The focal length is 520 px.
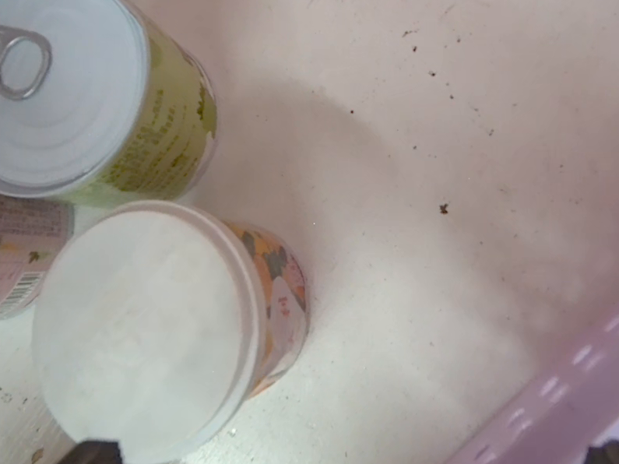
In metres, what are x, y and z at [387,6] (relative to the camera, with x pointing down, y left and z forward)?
(-0.092, -0.034, 0.218)

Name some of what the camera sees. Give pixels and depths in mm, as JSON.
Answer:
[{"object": "flat-lid can", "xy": [148, 326], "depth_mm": 153}]

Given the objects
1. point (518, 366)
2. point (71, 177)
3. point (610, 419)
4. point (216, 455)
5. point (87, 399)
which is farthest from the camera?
point (216, 455)

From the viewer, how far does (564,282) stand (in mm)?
196

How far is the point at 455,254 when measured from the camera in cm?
20.6

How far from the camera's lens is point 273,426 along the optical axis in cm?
21.8

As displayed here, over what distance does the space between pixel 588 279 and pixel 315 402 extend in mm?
115

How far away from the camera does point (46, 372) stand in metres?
0.160

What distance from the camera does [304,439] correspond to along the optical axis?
0.706 feet

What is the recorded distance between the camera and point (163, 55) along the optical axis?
188 mm

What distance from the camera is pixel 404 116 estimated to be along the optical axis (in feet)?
0.702

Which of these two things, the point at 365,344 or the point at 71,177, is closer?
the point at 71,177

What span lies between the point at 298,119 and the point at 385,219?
0.181 ft

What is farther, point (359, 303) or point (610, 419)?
point (359, 303)

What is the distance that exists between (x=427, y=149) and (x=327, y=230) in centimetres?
5.2

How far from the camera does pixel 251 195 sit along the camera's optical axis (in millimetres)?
227

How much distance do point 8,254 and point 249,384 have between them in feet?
0.395

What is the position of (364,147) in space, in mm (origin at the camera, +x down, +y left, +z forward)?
(-34, -24, 217)
